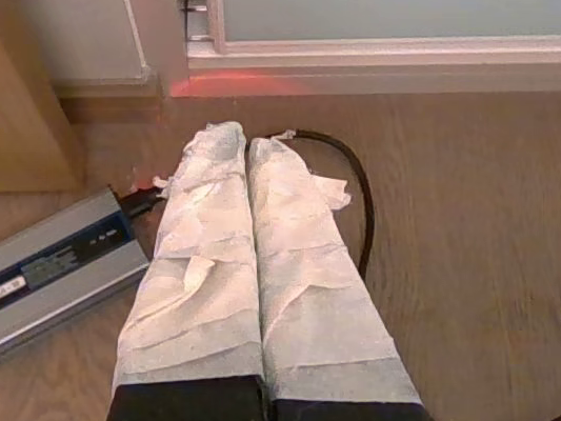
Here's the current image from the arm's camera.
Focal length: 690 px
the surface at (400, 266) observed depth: 75 cm
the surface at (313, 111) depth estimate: 81 cm
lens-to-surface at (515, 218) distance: 77 cm
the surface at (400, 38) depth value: 77 cm
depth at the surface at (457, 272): 75 cm
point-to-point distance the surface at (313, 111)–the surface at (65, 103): 29 cm
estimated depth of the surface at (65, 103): 77 cm
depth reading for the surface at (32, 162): 68 cm
